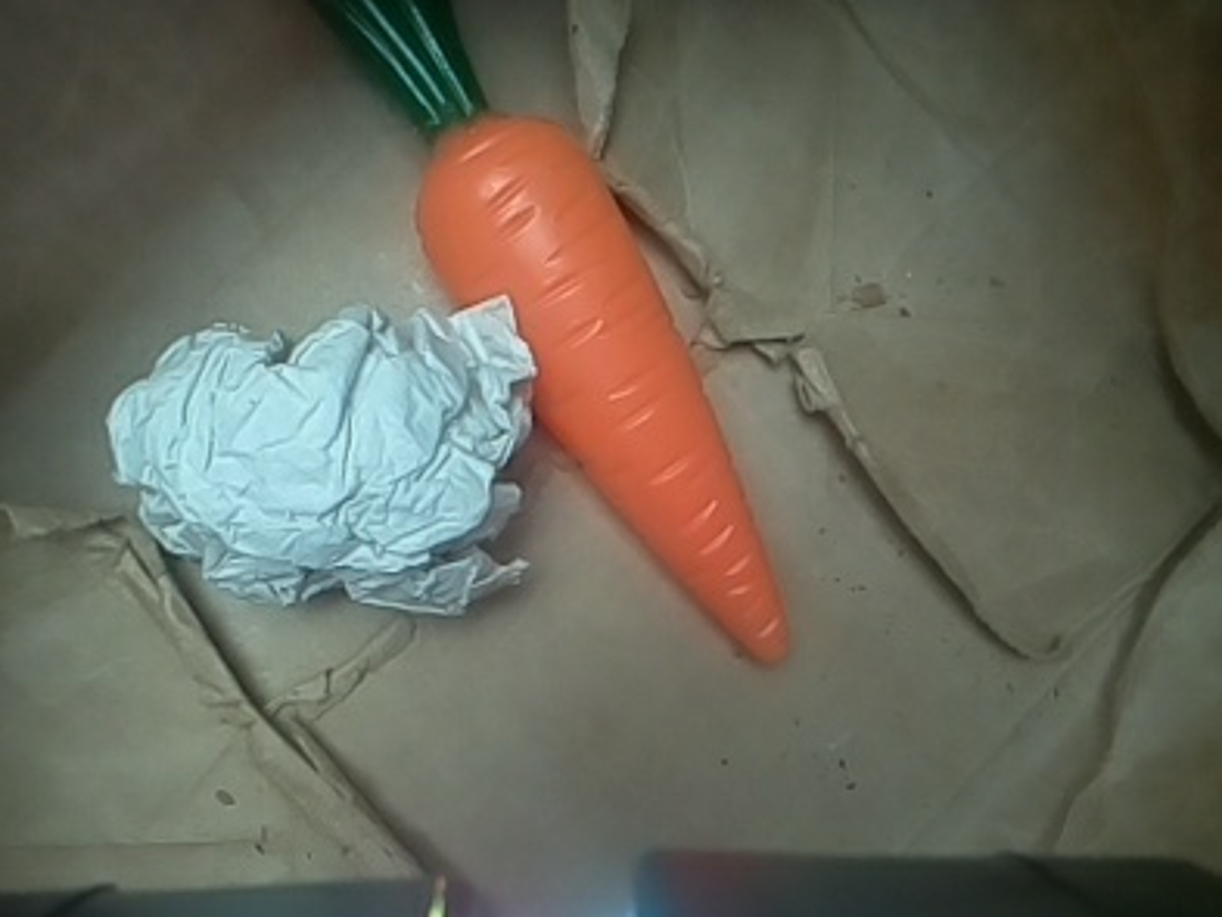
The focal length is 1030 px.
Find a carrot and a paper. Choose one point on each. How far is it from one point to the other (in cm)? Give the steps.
Carrot: at (517, 212), depth ≈ 14.8 cm
Paper: at (337, 461), depth ≈ 12.5 cm
Difference across the image ≈ 4.5 cm
Depth difference = 14.8 − 12.5 = 2.3 cm
Distance = √(difference across the image² + depth difference²) = √(4.5² + 2.3²) = 5.1 cm
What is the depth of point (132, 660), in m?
0.163
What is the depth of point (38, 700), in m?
0.161
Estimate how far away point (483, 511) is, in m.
0.133
